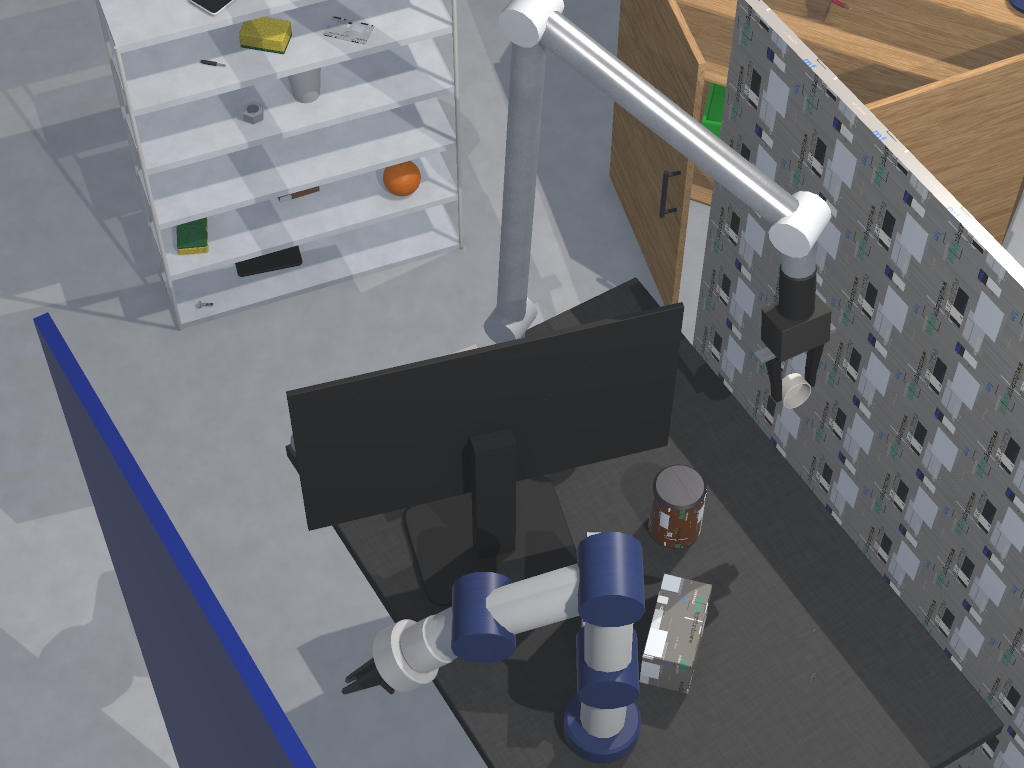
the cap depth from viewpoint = 2.6 m.
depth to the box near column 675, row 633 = 2.6 m.
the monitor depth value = 2.5 m.
